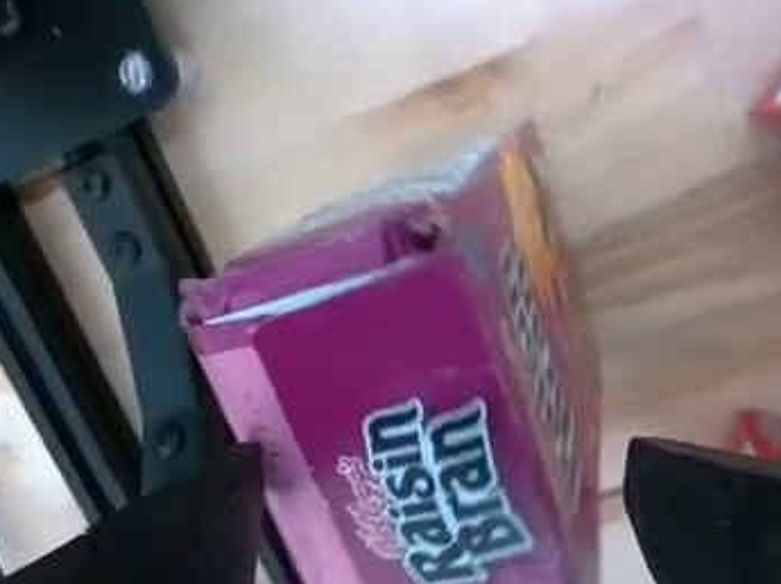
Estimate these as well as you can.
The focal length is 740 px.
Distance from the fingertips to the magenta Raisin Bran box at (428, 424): 0.7 in.
